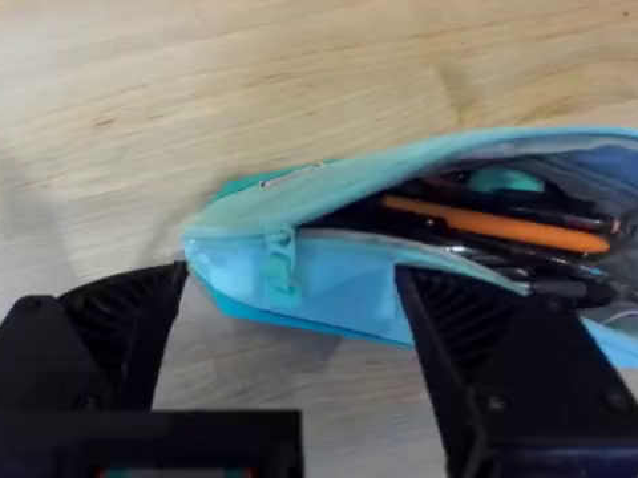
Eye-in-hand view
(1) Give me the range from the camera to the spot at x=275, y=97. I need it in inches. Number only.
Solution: 11.1
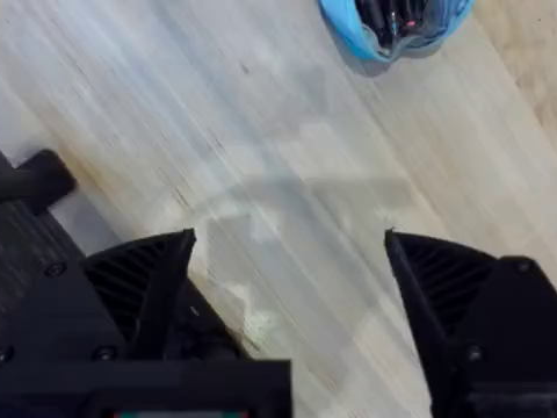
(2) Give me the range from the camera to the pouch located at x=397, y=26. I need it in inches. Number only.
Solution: 14.5
